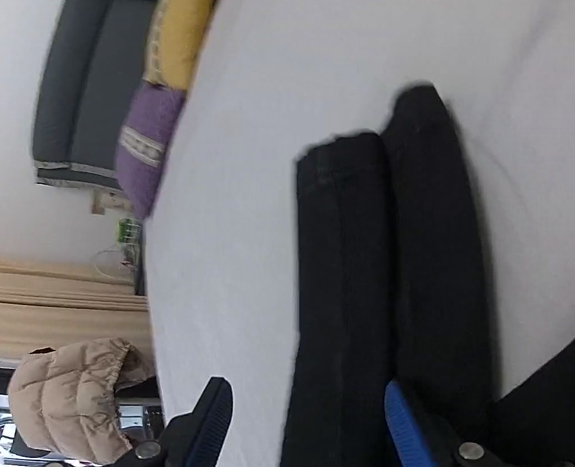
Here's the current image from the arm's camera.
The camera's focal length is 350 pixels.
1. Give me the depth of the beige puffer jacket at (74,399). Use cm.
105.7 centimeters
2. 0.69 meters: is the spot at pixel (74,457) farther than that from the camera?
yep
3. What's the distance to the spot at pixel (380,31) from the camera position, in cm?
21.3 centimeters
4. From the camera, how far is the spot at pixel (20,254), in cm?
178.3 centimeters
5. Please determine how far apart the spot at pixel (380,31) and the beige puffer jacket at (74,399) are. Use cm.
144.8 centimeters
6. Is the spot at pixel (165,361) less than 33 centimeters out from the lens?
nope
